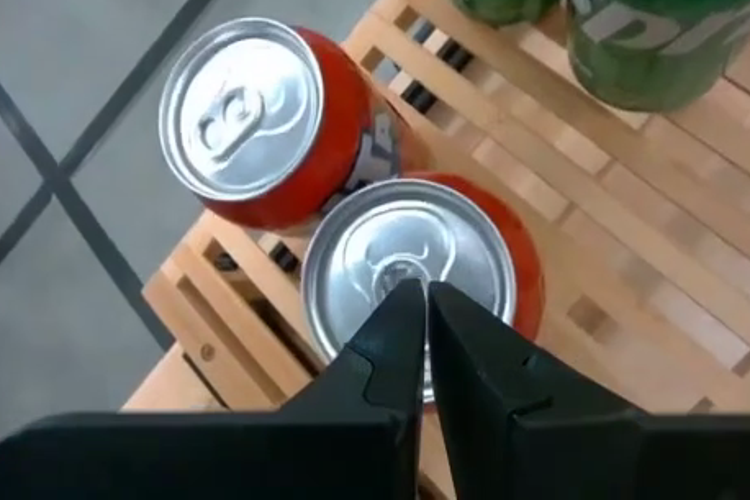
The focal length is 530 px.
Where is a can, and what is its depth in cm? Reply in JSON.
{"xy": [282, 130], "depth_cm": 14.5}
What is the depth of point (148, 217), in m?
1.54
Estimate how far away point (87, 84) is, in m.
1.67
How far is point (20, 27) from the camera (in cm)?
180.1
